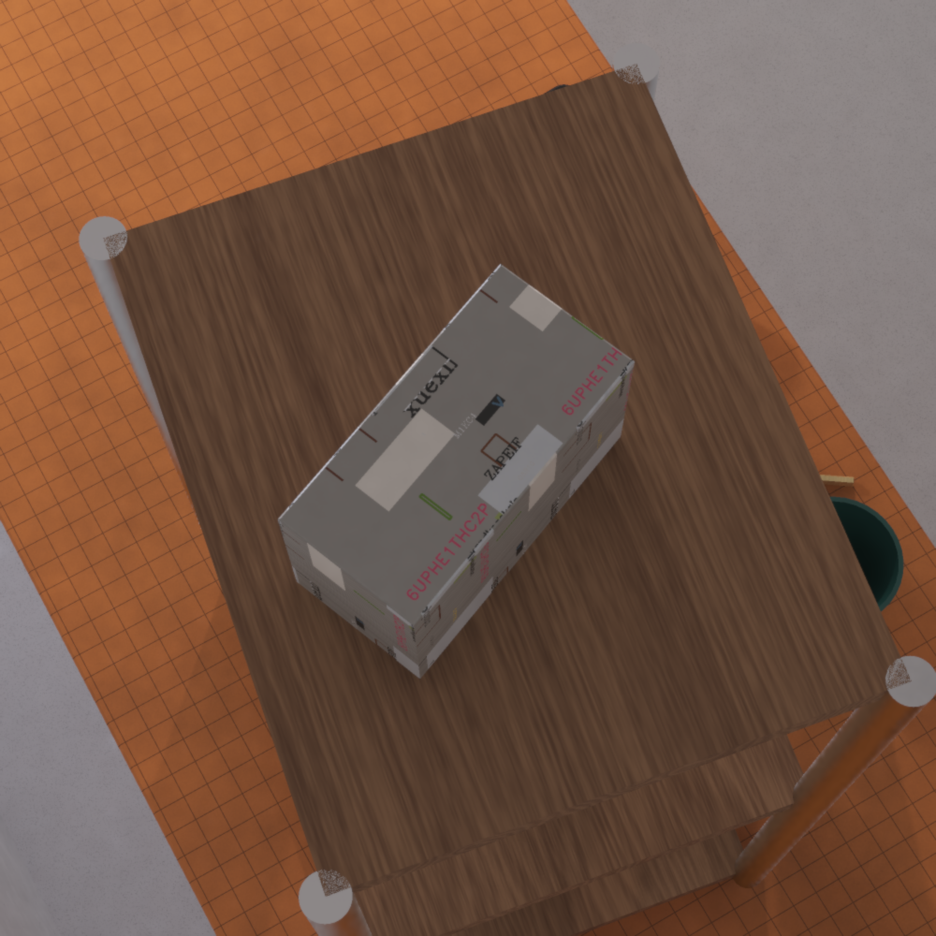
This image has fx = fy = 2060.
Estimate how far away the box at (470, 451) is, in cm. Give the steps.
Real size: about 14.4 cm
Edges: (337, 613), (578, 321)
Apparent size = sqrt((578 - 337)^2 + (613 - 321)^2) = 379 px
Distance from the camera = focal length * real size / apparent size = 2060 * 14.4 / 379 = 78.3 cm
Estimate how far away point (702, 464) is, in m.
0.810
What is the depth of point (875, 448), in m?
2.071
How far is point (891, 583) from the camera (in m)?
1.237
